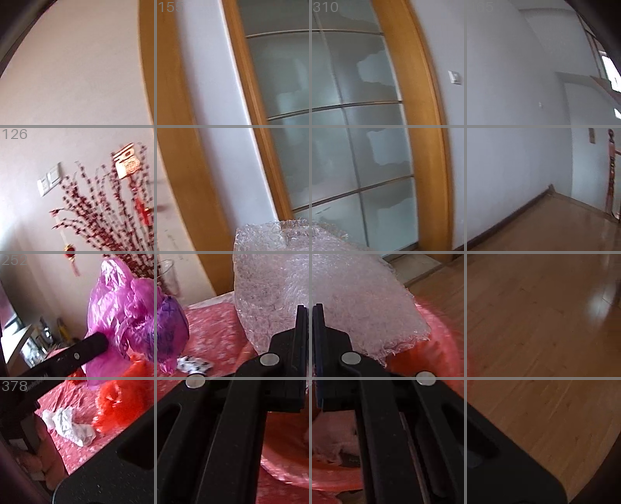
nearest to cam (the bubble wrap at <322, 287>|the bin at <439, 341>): the bubble wrap
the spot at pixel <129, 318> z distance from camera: 14.0 cm
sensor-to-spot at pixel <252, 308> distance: 15.7 cm
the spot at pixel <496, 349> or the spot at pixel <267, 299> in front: the spot at pixel <267, 299>
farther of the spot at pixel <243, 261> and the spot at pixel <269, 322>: the spot at pixel <243, 261>
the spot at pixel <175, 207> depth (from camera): 80.7 cm
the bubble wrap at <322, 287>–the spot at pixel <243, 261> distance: 7.8 cm
